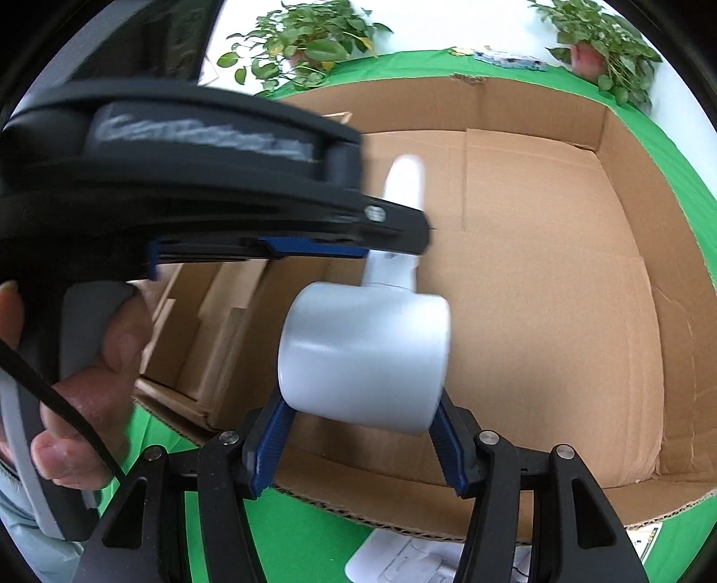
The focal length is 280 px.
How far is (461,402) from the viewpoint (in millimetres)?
149

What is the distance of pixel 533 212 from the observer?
0.19 m

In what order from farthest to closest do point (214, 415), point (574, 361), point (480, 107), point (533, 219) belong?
point (480, 107), point (533, 219), point (574, 361), point (214, 415)

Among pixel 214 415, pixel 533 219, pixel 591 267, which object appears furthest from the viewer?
pixel 533 219

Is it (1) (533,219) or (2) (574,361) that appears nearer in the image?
(2) (574,361)

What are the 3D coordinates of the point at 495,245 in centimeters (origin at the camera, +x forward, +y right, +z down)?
(18.8, 10.5, -5.0)

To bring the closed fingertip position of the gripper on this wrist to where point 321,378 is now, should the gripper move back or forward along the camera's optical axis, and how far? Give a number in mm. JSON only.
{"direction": "back", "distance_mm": 43}

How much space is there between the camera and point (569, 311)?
5.91 inches

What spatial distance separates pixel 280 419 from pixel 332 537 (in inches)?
4.48

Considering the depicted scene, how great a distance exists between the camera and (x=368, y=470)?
0.14 metres

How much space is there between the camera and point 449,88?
0.21 meters

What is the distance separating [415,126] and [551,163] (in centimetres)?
16.4

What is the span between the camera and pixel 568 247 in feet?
0.56

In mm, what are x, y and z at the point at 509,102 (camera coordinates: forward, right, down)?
(199, 163, -227)

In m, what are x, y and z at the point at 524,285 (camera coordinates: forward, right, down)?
(0.169, 0.117, -0.018)

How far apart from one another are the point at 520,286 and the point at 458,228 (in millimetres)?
69

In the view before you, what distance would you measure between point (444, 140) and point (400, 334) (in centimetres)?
28.9

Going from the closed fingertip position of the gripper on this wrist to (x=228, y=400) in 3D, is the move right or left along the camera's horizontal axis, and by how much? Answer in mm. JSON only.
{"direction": "left", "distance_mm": 65}

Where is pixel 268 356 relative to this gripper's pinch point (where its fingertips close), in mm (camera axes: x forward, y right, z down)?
(21, -52, -11)

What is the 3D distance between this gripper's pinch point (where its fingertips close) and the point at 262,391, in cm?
5.8

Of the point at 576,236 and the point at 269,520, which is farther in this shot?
the point at 576,236

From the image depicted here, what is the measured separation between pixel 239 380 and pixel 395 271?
0.305 ft

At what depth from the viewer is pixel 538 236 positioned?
18.1 cm

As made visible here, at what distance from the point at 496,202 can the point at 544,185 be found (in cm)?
6.5

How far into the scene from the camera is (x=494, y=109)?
8.49 inches

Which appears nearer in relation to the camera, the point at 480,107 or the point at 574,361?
the point at 574,361

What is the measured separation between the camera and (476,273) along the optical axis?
0.18 m
